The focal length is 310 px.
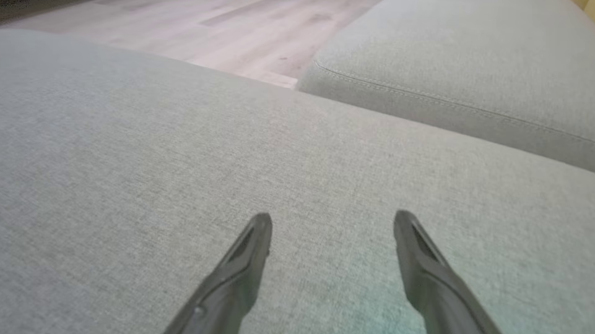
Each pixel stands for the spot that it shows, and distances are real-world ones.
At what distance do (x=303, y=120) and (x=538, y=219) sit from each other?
16.7 cm

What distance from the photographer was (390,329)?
10.8 centimetres

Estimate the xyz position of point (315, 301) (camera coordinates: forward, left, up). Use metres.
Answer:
(0.117, -0.007, -0.054)

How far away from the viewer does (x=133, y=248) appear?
13.7 centimetres

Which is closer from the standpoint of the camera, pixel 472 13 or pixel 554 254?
pixel 554 254

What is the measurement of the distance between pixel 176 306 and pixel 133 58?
0.30 meters

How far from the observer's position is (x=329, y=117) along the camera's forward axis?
0.814ft

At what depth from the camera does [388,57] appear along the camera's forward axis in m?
0.43

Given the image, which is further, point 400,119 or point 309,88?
point 309,88

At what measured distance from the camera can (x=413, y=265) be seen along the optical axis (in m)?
0.08

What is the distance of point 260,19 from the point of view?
1756 millimetres

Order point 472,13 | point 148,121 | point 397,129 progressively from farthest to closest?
1. point 472,13
2. point 397,129
3. point 148,121

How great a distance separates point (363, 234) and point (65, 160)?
0.17 m

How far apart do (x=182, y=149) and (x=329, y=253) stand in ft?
0.38

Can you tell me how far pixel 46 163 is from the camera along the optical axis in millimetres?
184

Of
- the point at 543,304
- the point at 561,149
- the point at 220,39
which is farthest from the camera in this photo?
the point at 220,39

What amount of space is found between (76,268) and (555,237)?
0.23 m

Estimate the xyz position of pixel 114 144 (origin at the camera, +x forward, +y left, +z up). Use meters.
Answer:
(0.199, 0.112, 0.013)

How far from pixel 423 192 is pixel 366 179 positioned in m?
0.03

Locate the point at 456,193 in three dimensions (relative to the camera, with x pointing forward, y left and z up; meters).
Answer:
(0.172, -0.094, -0.016)

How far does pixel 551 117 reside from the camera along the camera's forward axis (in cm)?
33.7

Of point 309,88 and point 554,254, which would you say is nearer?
point 554,254

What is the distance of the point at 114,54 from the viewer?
1.123 ft
